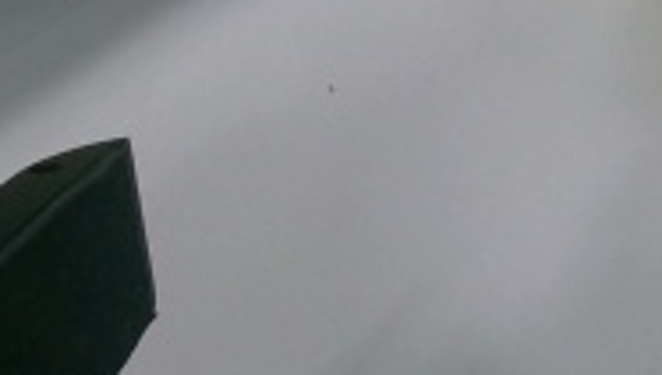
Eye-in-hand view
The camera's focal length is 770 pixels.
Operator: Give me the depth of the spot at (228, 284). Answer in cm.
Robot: About 15.1 centimeters.
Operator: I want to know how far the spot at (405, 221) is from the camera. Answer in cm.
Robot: About 15.3 centimeters.
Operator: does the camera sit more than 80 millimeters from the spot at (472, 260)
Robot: Yes.
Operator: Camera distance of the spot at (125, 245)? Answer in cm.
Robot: About 9.5 centimeters.
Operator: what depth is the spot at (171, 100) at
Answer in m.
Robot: About 0.178 meters.
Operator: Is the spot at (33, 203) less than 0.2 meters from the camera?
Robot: Yes.
